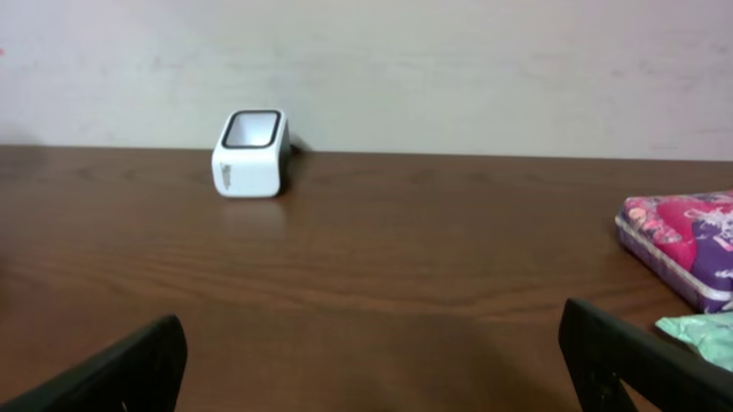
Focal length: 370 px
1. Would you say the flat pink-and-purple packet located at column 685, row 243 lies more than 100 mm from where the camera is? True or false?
True.
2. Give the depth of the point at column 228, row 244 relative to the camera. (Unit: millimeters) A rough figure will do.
About 412 mm.
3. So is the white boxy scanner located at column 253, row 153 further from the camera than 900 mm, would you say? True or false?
False.
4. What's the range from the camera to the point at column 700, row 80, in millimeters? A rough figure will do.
About 509 mm.
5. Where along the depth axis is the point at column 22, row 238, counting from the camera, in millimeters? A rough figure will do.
About 433 mm.
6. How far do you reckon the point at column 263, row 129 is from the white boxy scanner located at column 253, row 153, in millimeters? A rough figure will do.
About 52 mm.
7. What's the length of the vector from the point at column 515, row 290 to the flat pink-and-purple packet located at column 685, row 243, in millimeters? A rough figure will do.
About 148 mm.
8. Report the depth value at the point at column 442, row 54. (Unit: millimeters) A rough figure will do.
About 529 mm.
